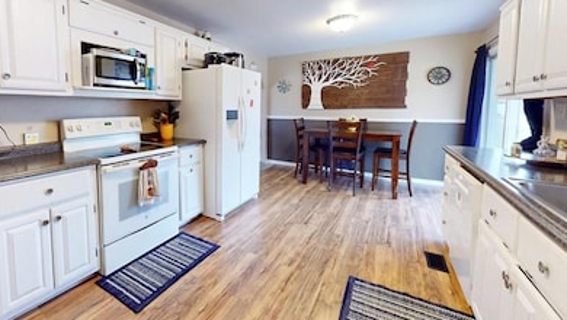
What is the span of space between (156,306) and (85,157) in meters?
1.07

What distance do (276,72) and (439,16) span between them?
8.70 feet

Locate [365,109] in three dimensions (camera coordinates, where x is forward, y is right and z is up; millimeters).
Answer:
(4814, 1186, 859)

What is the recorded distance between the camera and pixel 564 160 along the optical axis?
6.69ft

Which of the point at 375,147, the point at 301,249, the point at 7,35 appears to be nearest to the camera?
the point at 7,35

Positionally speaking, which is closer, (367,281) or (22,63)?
(22,63)

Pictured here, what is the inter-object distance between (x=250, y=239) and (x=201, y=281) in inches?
27.9

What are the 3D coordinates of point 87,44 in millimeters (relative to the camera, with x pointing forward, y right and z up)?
(1775, -1476, 864)

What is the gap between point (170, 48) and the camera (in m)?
2.50

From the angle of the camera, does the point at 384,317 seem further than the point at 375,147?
No

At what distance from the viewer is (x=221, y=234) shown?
2.68 meters

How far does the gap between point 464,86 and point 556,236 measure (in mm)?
3848

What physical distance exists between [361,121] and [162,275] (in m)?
2.96

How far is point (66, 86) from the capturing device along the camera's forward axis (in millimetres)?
1675

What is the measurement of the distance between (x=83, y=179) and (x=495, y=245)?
2.23 metres

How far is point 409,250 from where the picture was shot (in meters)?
2.72

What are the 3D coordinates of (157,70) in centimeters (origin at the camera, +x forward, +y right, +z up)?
(238, -121, 84)

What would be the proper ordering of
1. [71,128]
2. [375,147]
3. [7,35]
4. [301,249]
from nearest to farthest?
[7,35] → [71,128] → [301,249] → [375,147]

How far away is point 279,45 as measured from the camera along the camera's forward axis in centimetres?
441

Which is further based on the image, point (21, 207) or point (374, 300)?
point (374, 300)

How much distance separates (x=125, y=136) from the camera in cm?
242

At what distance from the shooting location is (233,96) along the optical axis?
2845mm

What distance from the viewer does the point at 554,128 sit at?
251 centimetres
